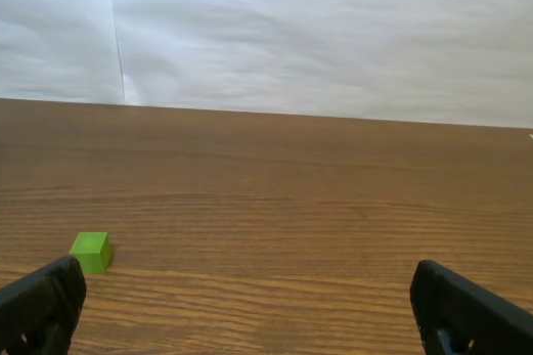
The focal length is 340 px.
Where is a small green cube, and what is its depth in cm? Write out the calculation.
Pixel: (91, 249)
Edges: (70, 253), (110, 253)
Size in the image = 110 - 70 = 40 px
Physical size ≈ 3.4 cm
Distance from the camera = focal length * physical size / size in the image = 340 * 3.4 / 40 = 28.9 cm
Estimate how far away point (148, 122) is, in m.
0.578
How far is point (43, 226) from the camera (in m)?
0.352
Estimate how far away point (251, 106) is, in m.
0.635
